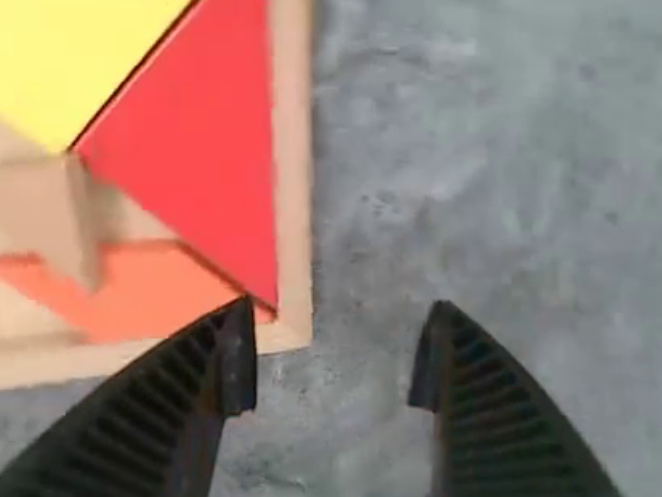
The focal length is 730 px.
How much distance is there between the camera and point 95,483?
0.286 ft

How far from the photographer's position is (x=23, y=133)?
174 mm

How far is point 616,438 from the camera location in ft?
0.88

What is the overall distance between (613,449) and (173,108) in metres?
0.20

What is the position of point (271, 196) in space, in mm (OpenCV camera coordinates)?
(-15, -14, 189)

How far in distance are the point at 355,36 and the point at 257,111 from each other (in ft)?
0.11

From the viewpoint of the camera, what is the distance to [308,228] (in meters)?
0.20

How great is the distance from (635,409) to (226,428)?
5.60 inches

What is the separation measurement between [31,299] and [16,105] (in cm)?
5.4

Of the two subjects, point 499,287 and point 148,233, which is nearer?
point 148,233

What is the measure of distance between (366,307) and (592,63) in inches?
3.71

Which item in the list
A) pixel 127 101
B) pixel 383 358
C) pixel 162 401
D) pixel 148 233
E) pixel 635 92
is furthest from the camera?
pixel 383 358

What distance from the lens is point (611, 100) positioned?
21.1 cm

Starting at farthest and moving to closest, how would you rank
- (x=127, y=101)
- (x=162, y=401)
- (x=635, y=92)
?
(x=635, y=92), (x=127, y=101), (x=162, y=401)

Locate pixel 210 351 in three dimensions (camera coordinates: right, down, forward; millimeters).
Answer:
(-19, 16, 115)

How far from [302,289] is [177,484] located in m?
0.11

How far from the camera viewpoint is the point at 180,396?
0.10 meters

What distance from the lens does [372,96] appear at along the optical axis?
0.635 ft

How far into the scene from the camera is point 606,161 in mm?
219

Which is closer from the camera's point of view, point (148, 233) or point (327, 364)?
point (148, 233)

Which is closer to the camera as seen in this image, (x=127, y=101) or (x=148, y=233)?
(x=127, y=101)

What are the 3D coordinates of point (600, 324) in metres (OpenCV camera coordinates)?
(0.087, 0.024, 0.245)

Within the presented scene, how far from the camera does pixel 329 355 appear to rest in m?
0.23
